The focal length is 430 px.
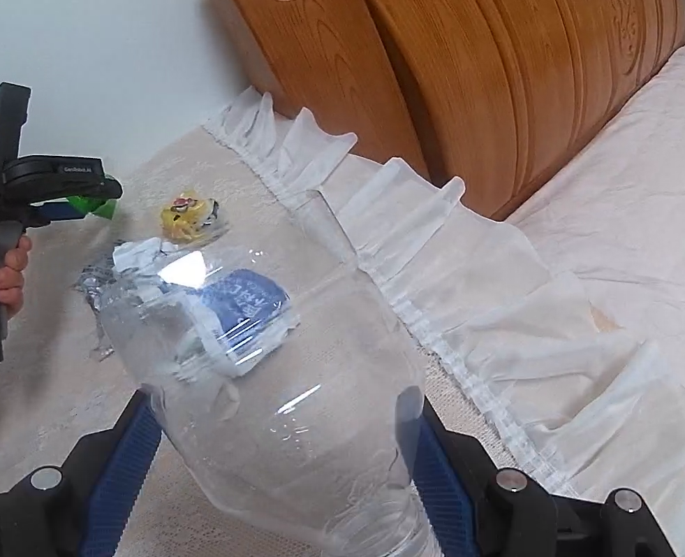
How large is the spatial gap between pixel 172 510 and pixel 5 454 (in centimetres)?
19.5

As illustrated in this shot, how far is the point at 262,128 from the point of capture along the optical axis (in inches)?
17.00

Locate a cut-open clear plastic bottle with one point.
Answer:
[279, 385]

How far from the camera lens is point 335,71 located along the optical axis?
16.89 inches

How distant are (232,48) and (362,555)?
1.718 ft

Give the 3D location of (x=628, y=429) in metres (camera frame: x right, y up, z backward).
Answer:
(0.147, -0.072, -0.171)

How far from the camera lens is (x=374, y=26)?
427mm

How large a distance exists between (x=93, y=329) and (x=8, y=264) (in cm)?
11.5

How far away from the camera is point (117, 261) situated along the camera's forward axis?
277 millimetres

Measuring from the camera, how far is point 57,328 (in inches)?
13.47

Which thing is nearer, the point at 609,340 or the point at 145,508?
the point at 609,340

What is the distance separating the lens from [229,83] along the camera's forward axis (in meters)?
0.487

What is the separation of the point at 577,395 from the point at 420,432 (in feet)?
0.442

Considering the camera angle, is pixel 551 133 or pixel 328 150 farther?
pixel 551 133

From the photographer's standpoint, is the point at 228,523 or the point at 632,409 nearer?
the point at 632,409

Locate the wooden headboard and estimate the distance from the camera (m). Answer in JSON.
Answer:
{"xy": [489, 35], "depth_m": 0.475}

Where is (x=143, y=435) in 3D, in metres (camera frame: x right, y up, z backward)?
(-0.049, -0.040, -0.095)

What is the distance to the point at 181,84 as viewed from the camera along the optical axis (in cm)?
45.5

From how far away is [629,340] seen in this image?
0.186 metres
